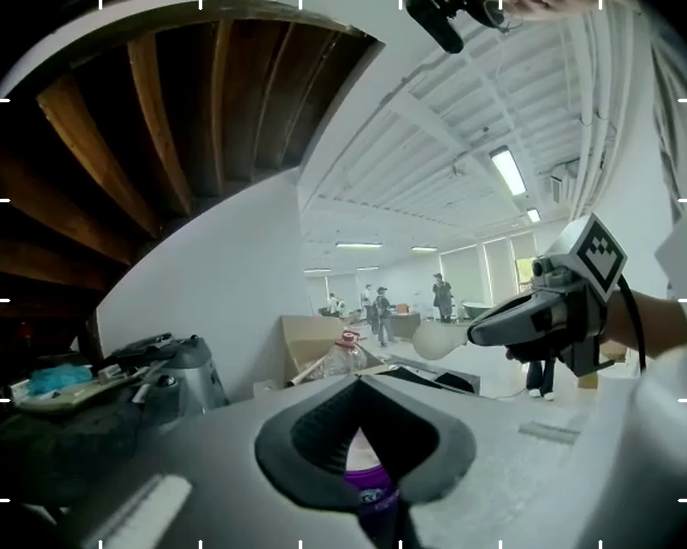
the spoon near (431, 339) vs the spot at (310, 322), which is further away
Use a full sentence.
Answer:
Between the spoon near (431, 339) and the spot at (310, 322), the greater distance from the camera belongs to the spot at (310, 322).
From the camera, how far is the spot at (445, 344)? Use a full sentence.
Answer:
The distance between the lens and the spot at (445, 344) is 0.18 meters.
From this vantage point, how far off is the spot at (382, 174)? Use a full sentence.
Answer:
Measured from the camera, the spot at (382, 174) is 2.00 meters away.
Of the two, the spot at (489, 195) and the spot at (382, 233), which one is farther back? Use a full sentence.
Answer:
Between the spot at (489, 195) and the spot at (382, 233), the object deeper in the scene is the spot at (382, 233).
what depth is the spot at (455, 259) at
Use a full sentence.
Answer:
Measured from the camera, the spot at (455, 259) is 4.68 meters away.
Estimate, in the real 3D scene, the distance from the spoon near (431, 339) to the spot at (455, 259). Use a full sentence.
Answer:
Measured in 3D, the distance from the spoon near (431, 339) to the spot at (455, 259) is 5.51 meters.
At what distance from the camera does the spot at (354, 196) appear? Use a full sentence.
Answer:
The depth of the spot at (354, 196) is 2.46 meters.
